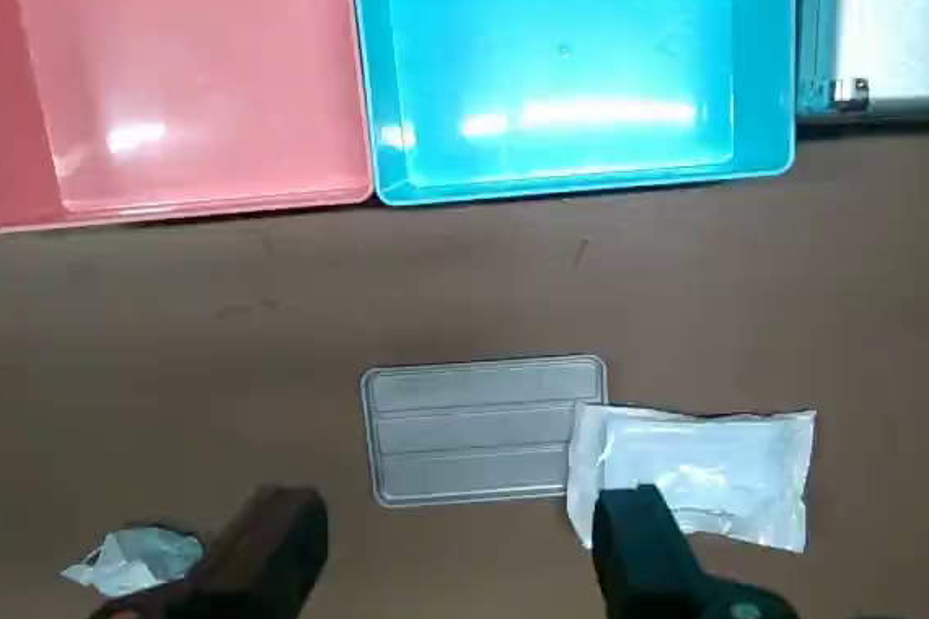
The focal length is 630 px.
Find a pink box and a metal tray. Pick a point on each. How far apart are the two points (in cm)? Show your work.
Pink box: pixel (168, 59), depth ≈ 55.6 cm
Metal tray: pixel (458, 434), depth ≈ 62.6 cm
Offset across the image ≈ 43.0 cm
Depth offset = 62.6 - 55.6 = 7.0 cm
Straight-line distance = √(offset across the image² + depth offset²) = √(43.0² + 7.0²) = 43.6 cm
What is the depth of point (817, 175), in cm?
58.0
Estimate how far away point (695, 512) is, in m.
0.612
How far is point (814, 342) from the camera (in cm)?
61.2
